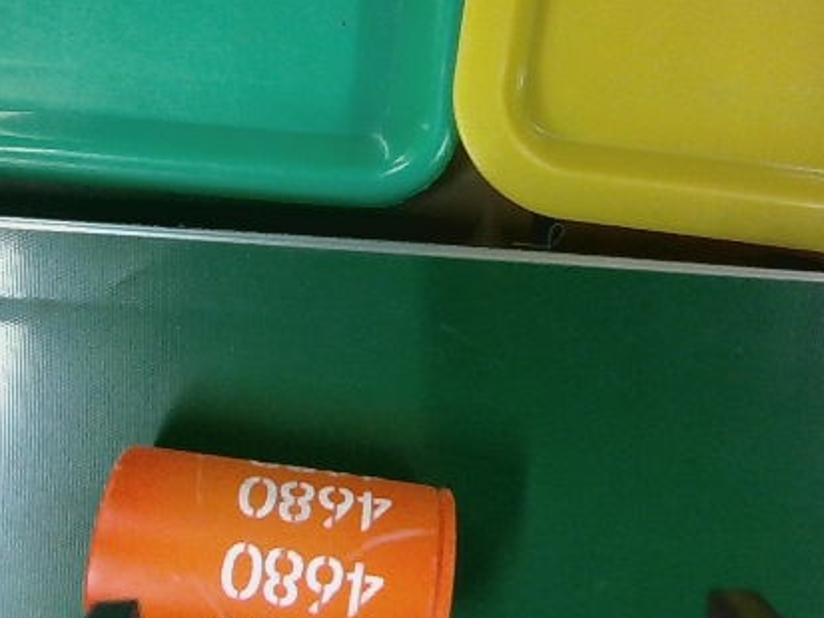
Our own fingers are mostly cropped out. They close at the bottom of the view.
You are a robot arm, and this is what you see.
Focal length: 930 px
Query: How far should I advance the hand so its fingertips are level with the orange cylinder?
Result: 4 cm in the pointing direction.
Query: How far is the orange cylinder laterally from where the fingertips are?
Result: 3 cm to the left, more or less.
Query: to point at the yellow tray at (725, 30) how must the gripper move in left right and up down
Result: Just 10 cm to the right and 12 cm up.
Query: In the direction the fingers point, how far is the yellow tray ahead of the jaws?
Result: 14 cm from the fingertips.
